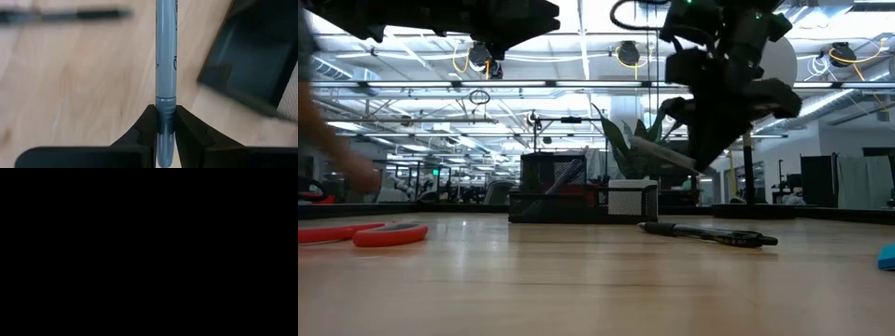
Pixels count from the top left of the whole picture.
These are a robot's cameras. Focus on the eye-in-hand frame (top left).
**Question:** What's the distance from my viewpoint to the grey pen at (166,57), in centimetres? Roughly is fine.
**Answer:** 9 cm.

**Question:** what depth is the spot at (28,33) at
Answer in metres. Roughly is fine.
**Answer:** 0.16 m.

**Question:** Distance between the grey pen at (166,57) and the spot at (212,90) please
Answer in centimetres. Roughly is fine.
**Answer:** 12 cm.

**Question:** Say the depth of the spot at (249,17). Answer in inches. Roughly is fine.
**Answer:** 8 in.

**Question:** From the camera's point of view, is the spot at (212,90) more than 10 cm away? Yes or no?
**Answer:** Yes.

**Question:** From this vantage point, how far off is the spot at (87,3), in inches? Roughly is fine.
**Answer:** 7 in.

